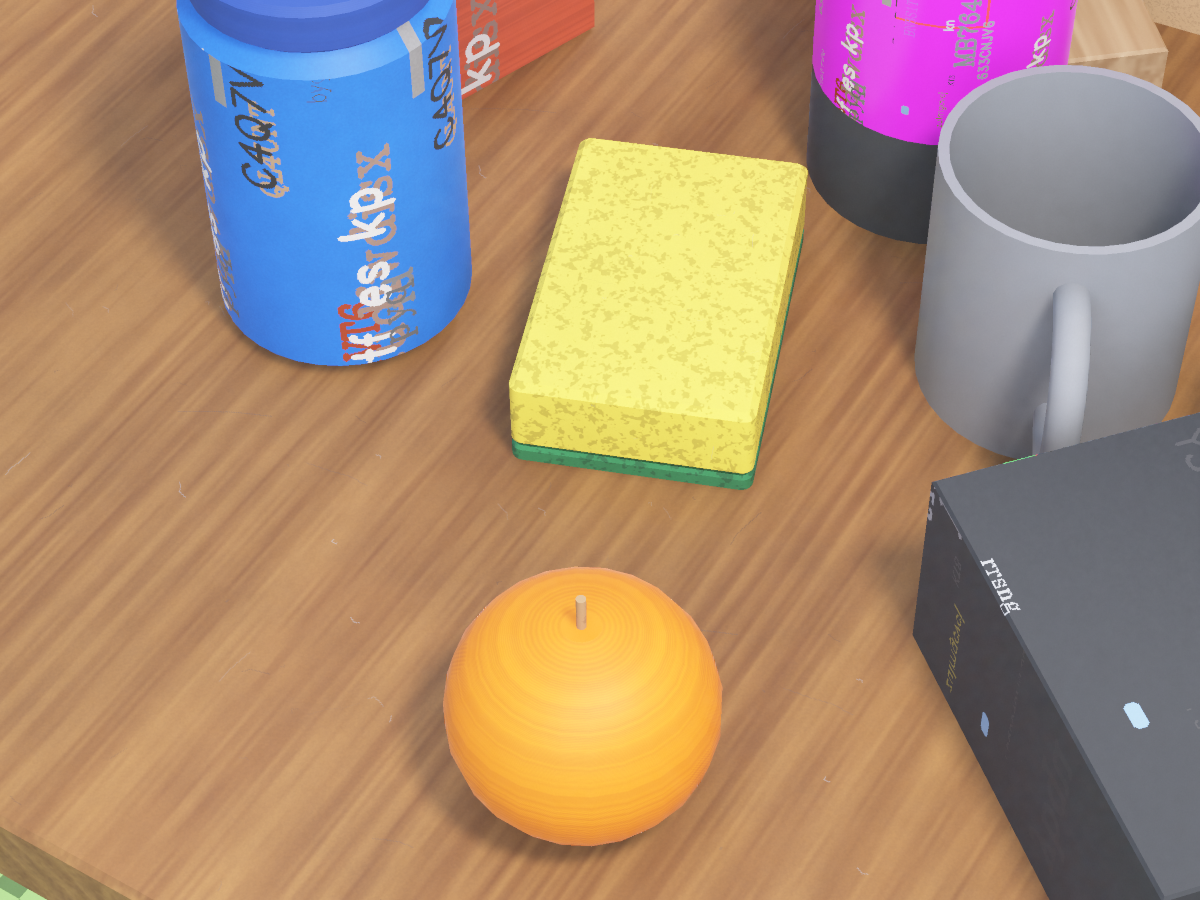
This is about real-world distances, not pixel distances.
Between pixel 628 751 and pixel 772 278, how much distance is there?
0.183 meters

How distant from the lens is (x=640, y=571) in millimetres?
738

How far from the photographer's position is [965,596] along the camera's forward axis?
0.672 metres

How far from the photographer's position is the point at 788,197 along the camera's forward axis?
79.2cm

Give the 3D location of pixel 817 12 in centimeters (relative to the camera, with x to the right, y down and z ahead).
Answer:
(6.4, -12.9, 80.0)

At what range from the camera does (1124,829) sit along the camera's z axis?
23.87 inches

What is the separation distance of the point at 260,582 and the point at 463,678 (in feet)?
0.344

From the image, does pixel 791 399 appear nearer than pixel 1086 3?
Yes

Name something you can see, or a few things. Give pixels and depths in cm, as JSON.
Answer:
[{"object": "sponge", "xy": [660, 314], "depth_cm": 76.1}]

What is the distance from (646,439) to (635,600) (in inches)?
4.00

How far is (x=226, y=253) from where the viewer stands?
0.772m

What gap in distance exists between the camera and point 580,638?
2.109ft

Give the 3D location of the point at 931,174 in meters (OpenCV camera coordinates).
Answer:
(0.098, -0.081, 0.802)

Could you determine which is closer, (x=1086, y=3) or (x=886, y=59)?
(x=886, y=59)

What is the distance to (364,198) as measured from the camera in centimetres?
73.7

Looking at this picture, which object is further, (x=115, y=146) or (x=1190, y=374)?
(x=115, y=146)

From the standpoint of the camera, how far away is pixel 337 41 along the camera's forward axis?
699mm

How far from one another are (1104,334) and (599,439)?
0.460 ft
